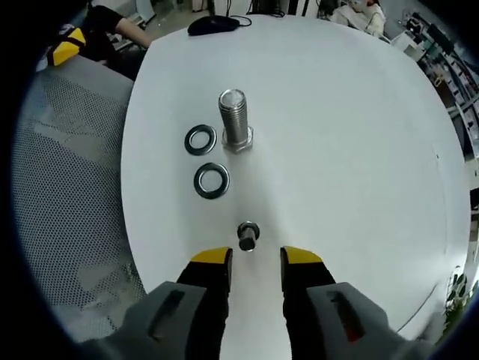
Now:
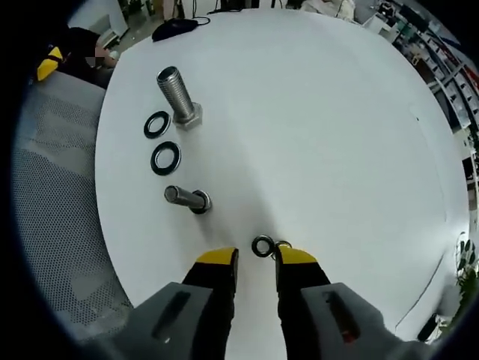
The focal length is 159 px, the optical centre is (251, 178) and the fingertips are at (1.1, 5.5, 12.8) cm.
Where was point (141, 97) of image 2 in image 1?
[173, 98]
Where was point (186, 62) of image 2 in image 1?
[225, 65]
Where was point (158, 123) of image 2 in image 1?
[202, 139]
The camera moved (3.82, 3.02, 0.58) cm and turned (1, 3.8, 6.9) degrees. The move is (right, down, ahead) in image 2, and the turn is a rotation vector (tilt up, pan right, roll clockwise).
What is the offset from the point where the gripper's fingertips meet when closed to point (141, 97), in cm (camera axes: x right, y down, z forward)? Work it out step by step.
Match in image 1: (173, 98)
Lens distortion: too large to triangulate
Depth by eye ~ 16.1 cm
Right of the camera ~ -15.5 cm
Down from the camera ~ -11.4 cm
From the fingertips = (right, down, depth) - fingertips = (-15.5, -11.4, 16.1) - (1.1, 5.5, 12.8) = (-16.6, -16.9, 3.3) cm
Would closing now pinch that exact spot? no
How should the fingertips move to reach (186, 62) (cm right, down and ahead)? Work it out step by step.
Match in image 1: (225, 65)
Lens distortion: too large to triangulate
Depth by eye ~ 17.7 cm
Right of the camera ~ -9.8 cm
Down from the camera ~ -17.6 cm
From the fingertips = (right, down, depth) - fingertips = (-9.8, -17.6, 17.7) - (1.1, 5.5, 12.8) = (-10.9, -23.1, 4.9) cm
Would closing now pinch that exact spot? no
